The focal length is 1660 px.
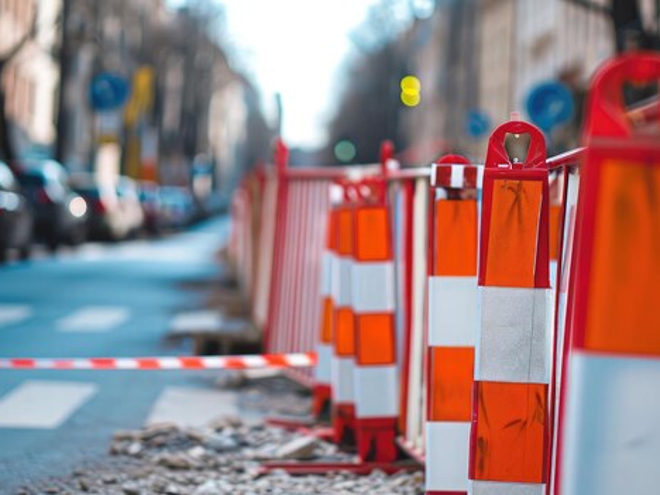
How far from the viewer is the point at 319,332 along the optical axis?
10094 millimetres

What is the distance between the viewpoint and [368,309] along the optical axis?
24.6ft

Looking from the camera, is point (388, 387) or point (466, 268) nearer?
point (466, 268)

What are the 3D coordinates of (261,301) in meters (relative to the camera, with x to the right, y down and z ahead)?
(-0.58, 0.46, 14.15)

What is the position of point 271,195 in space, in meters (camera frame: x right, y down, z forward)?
(-0.51, -0.45, 14.36)

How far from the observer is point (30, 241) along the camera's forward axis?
2994 centimetres

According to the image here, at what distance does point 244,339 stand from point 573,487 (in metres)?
9.00

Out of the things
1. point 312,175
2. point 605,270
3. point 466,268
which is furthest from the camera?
point 312,175

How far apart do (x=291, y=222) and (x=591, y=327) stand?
8.88 m

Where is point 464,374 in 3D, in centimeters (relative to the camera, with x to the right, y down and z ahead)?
(47, 44, 581)

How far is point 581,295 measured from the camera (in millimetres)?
3068

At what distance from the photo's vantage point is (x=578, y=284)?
3089 millimetres

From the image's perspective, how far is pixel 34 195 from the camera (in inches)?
1345

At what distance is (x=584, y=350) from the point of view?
3.08 m

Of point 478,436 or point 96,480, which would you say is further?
point 96,480

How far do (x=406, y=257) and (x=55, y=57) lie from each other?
4443 cm

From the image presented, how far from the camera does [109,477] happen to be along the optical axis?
22.4 feet

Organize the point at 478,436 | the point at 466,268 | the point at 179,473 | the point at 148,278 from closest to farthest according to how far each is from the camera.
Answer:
the point at 478,436 < the point at 466,268 < the point at 179,473 < the point at 148,278

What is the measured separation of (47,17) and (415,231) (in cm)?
6349

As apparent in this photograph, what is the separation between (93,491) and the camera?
653 cm

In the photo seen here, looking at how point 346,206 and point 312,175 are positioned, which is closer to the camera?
point 346,206

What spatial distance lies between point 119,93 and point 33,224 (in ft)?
27.9

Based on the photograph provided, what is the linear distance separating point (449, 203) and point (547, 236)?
116cm
